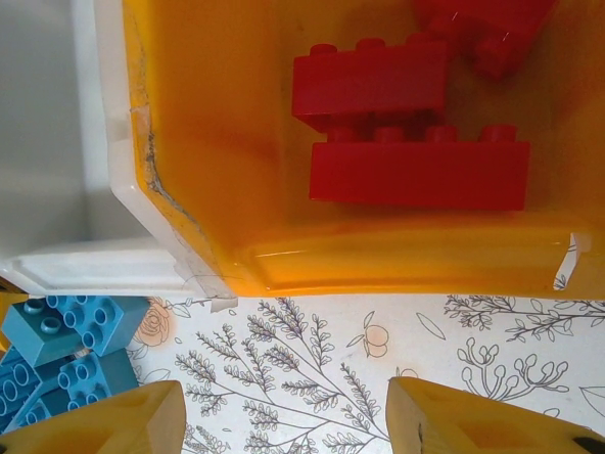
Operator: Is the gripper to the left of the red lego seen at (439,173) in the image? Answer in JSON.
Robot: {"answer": true}
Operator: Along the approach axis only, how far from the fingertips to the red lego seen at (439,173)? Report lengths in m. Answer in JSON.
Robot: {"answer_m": 0.045}
